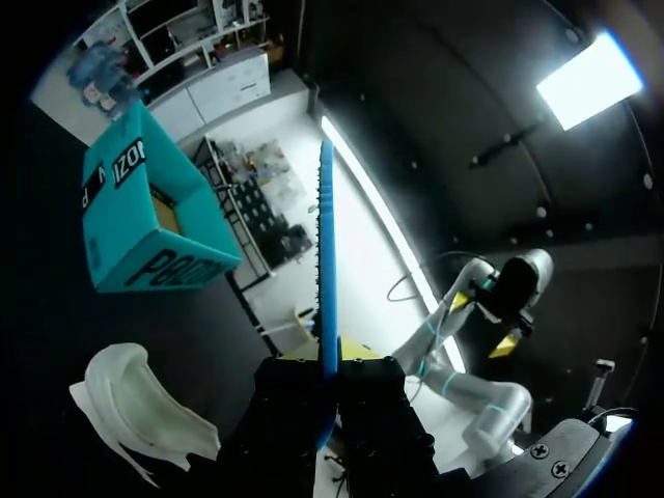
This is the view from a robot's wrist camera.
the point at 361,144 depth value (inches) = 126
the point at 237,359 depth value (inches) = 20
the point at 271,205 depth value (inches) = 112
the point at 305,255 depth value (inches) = 125
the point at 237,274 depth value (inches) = 120
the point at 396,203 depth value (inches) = 126
